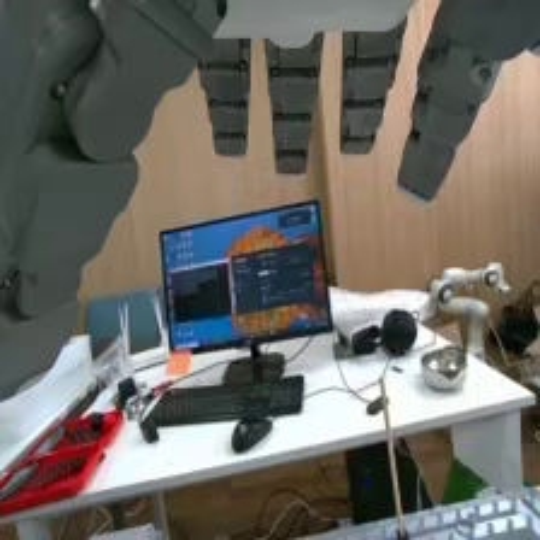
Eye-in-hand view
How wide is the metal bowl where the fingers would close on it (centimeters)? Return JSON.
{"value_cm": 10.5}
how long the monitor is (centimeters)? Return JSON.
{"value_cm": 54.2}
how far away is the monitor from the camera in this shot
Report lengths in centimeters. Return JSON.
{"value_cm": 109.2}
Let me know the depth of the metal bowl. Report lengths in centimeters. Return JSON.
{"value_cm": 82.0}
